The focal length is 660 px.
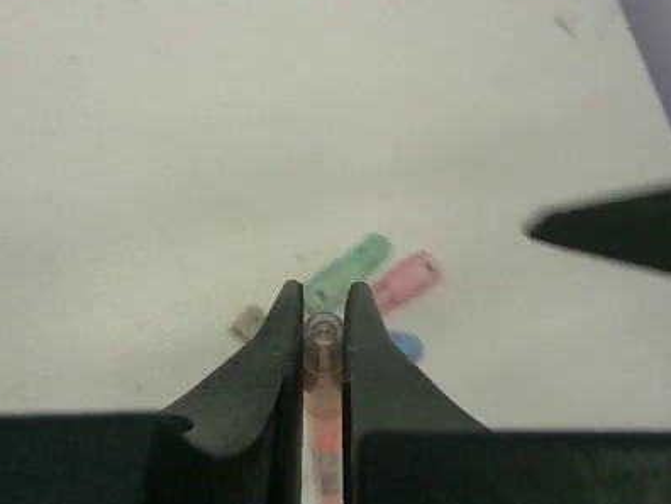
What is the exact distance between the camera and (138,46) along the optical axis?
48.5 centimetres

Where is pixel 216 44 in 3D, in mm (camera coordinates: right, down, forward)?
(-93, -161, 510)

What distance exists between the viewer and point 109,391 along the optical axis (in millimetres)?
419

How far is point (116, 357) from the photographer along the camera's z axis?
16.74 inches

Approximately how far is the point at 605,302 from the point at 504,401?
150mm

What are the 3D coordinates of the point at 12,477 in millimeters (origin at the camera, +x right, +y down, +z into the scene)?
(-16, 11, 33)

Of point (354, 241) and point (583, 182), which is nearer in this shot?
point (354, 241)

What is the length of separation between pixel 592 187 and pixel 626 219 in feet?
1.582

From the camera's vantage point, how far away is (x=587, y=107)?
2.144ft

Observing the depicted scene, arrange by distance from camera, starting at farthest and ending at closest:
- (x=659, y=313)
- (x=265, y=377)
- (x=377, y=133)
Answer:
(x=659, y=313) > (x=377, y=133) > (x=265, y=377)

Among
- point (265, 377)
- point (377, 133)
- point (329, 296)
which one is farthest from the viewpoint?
point (377, 133)

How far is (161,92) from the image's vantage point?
48.2 cm

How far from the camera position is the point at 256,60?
1.705 feet

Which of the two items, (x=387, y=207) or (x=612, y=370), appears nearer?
(x=387, y=207)

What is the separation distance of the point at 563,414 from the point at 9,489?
56.5cm

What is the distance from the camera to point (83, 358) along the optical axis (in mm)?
418

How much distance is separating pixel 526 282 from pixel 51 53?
0.411 meters

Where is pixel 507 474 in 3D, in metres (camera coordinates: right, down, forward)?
(0.009, 0.011, 0.033)

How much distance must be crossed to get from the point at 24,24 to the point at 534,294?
1.464 feet

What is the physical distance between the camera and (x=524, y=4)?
25.88 inches

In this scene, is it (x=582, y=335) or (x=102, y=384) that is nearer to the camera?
(x=102, y=384)

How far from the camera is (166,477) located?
3.7cm

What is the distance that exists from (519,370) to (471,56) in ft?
0.952
